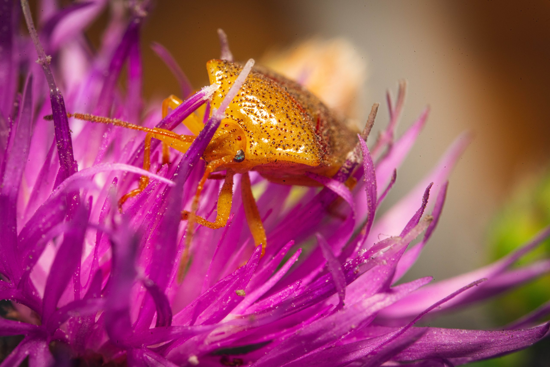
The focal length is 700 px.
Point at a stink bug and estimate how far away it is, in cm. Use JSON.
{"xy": [254, 138], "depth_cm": 3.1}
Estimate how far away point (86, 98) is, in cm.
4.2
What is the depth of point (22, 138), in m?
0.029
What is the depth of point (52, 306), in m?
0.028
